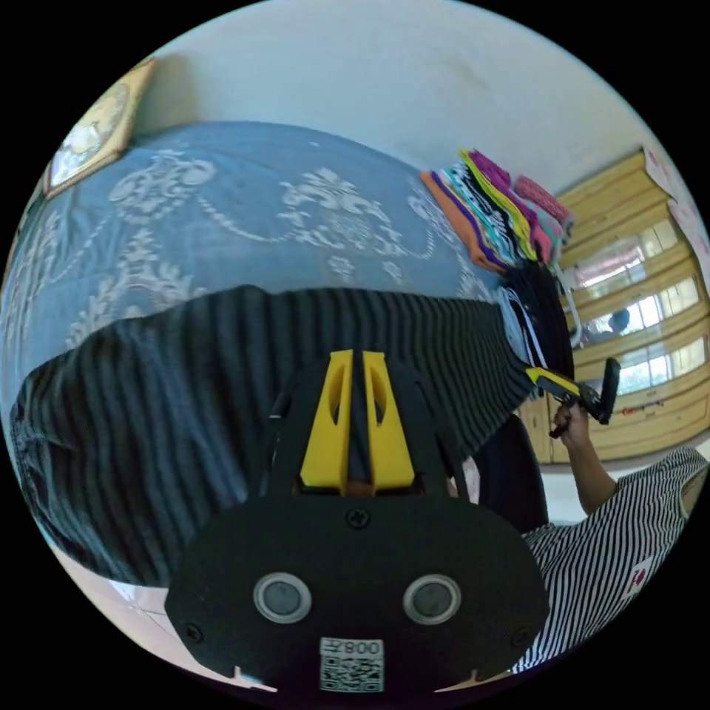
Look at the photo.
Operator: Give the depth of point <362, 215> relative to the camera. Tell me briefly.
Robot: Its depth is about 45.4 centimeters.
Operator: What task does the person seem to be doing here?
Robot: Folding clothes on a bed
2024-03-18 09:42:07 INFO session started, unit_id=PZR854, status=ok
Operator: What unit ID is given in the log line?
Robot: PZR854
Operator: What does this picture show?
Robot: It shows a fisheye view of a yellow-fingered gripper over a dark striped garment on a bed, with folded fabrics and a person holding a similar tool nearby.
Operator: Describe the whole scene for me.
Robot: A dark striped garment is spread out on a bed with a blue patterned cover, and a stack of colorful folded cloth sits near the far edge. A person in a striped top holds a gripper tool on the right, in front of wooden furniture with drawers or panels. Another gripper with yellow fingers is in the foreground.
Operator: Who's closer to the camera, the blue patterned bed at pixel <222, 199> or point <418, 262>? Tell me briefly.
Robot: It's the blue patterned bed at pixel <222, 199>.
